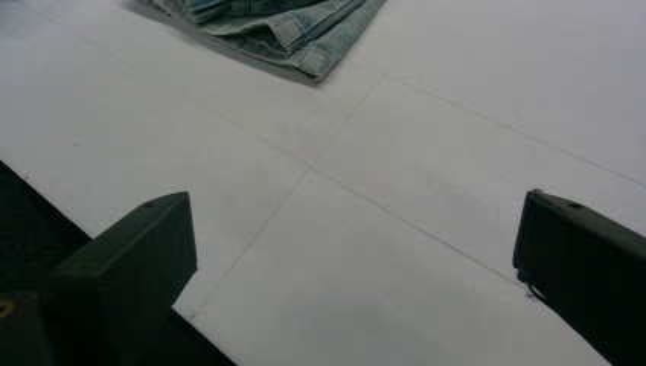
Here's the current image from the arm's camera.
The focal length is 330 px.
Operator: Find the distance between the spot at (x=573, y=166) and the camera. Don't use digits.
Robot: One hundred ninety-seven millimetres
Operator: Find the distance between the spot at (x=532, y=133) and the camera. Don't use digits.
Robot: Two hundred nine millimetres
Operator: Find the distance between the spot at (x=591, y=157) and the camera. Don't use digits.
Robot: One hundred ninety-nine millimetres
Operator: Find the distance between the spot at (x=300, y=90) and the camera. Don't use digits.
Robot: Two hundred thirty-seven millimetres
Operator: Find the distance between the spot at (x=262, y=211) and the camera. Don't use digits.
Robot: One hundred ninety-five millimetres
